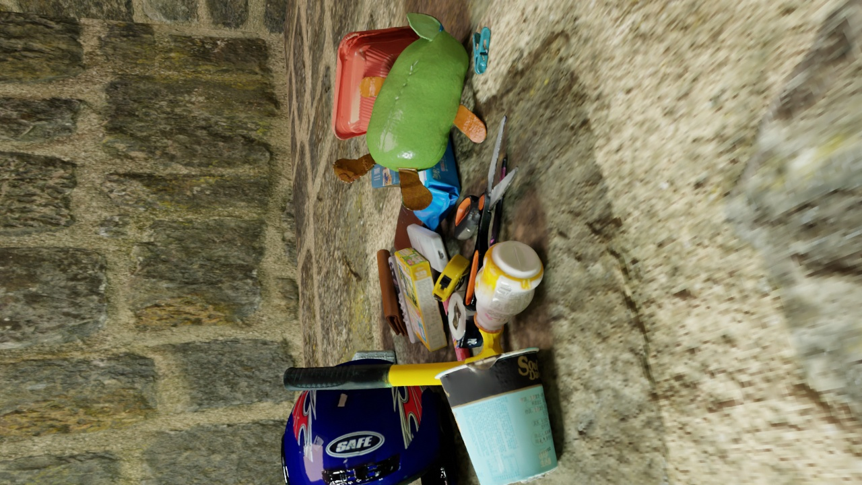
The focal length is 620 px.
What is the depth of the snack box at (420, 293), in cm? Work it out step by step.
Opposite edges: (408, 247), (432, 351)
Actual span parallel to the image plane ≈ 16.1 cm
Span in the image = √((432 − 408)² + (351 − 247)²) = 107 px
Depth = focal length × actual span / span in the image = 620 × 16.1 / 107 = 93.3 cm
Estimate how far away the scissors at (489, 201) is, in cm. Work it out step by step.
Opposite edges: (505, 116), (468, 309)
Actual span parallel to the image plane ≈ 23.2 cm
Span in the image = √((505 − 468)² + (309 − 116)²) = 197 px
Depth = focal length × actual span / span in the image = 620 × 23.2 / 197 = 73.0 cm
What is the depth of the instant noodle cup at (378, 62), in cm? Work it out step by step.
Opposite edges: (404, 26), (342, 139)
Actual span parallel to the image plane ≈ 20.0 cm
Span in the image = √((404 − 342)² + (139 − 26)²) = 129 px
Depth = focal length × actual span / span in the image = 620 × 20.0 / 129 = 96.1 cm
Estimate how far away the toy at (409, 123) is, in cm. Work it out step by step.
Opposite edges: (460, 42), (344, 182)
Actual span parallel to the image plane ≈ 24.3 cm
Span in the image = √((460 − 344)² + (182 − 42)²) = 182 px
Depth = focal length × actual span / span in the image = 620 × 24.3 / 182 = 82.8 cm
